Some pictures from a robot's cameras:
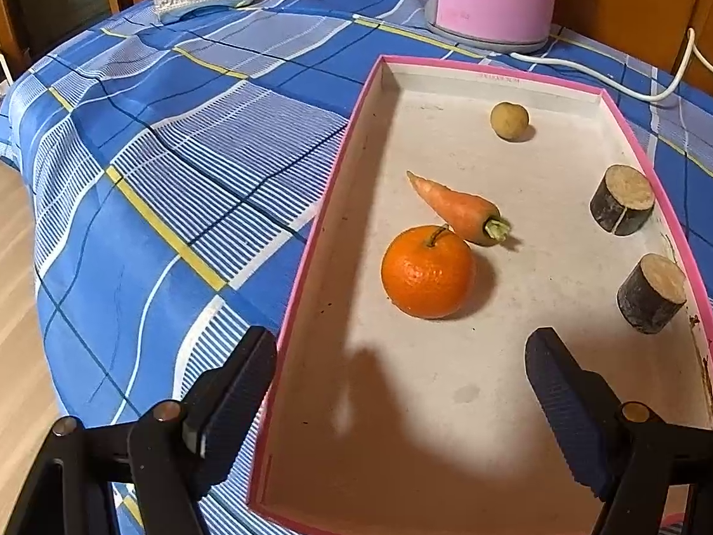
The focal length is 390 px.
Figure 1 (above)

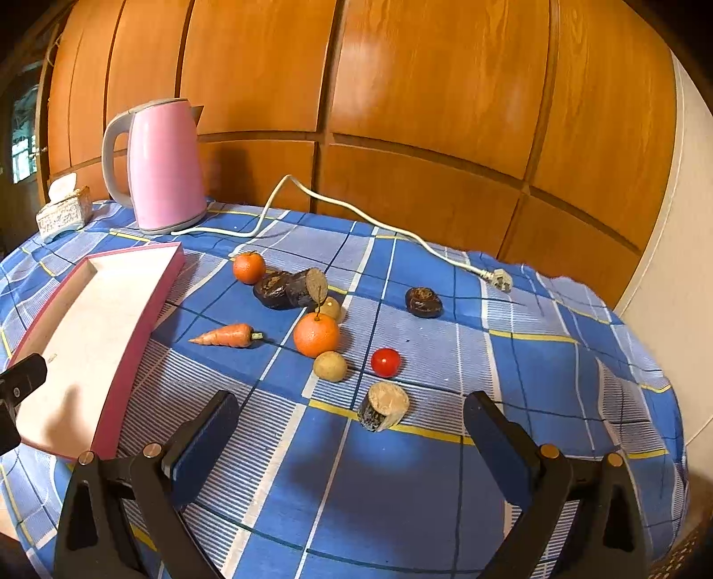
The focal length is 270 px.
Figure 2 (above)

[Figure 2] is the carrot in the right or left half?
left
